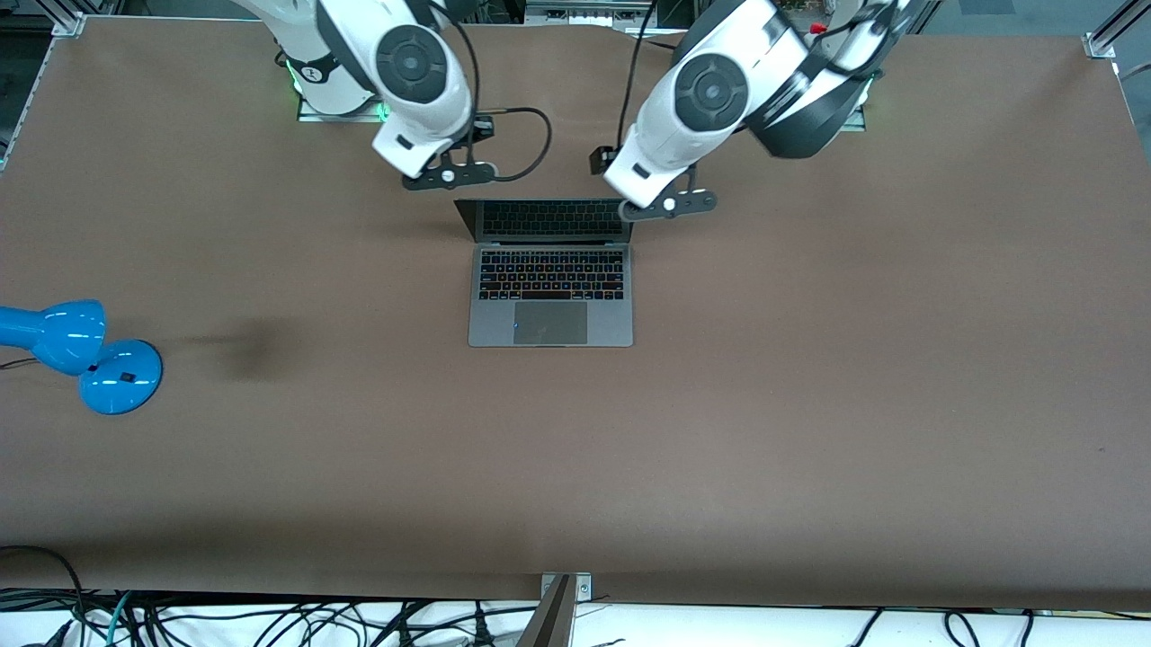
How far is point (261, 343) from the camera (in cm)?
109.1
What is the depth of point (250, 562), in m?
0.973
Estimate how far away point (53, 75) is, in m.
1.293
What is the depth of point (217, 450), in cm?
102.7
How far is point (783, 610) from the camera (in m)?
0.955
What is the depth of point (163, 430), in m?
1.042
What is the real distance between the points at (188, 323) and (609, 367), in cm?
79.6
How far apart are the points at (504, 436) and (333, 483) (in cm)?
30.3
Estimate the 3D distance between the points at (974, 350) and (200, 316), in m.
1.455
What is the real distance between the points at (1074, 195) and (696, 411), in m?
0.918
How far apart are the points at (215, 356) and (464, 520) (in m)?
0.559
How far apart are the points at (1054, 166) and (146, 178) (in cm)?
188.3
